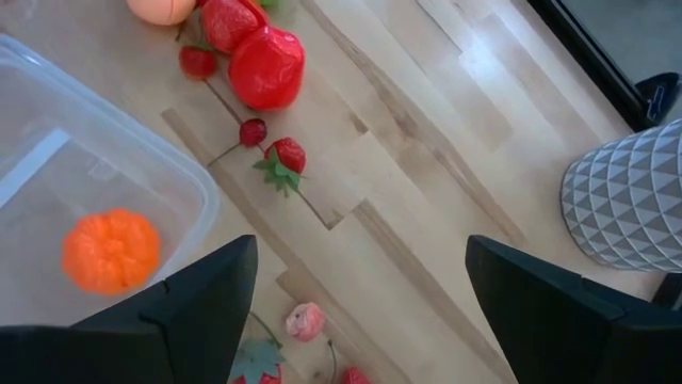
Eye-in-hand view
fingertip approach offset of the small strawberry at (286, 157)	0.155 m.
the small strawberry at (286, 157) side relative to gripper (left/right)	Left.
